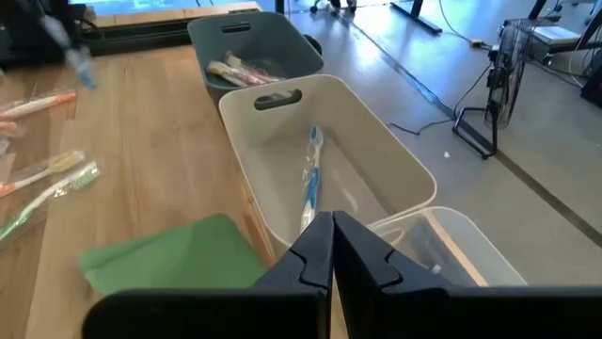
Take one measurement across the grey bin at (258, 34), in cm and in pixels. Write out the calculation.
Actual span: about 15.4 cm
Edge pixels: (199, 62), (299, 33)
Span in pixels = sqrt((299 - 199)^2 + (62 - 33)^2) = 104 px
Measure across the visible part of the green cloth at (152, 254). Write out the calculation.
Actual span: about 14.5 cm
Edge pixels: (79, 258), (252, 249)
Span in pixels = sqrt((252 - 79)^2 + (258 - 249)^2) = 173 px
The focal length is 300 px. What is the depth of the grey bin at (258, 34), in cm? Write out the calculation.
Depth = focal length * actual span / span in pixels = 300 * 15.4 / 104 = 44.4 cm
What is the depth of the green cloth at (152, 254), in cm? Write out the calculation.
Depth = focal length * actual span / span in pixels = 300 * 14.5 / 173 = 25.1 cm
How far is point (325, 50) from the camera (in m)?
2.439
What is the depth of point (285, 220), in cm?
30.1
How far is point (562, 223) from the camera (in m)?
1.377
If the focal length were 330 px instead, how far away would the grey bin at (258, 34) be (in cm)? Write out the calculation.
Depth = focal length * actual span / span in pixels = 330 * 15.4 / 104 = 48.9 cm
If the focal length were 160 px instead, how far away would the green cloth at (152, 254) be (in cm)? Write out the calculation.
Depth = focal length * actual span / span in pixels = 160 * 14.5 / 173 = 13.4 cm
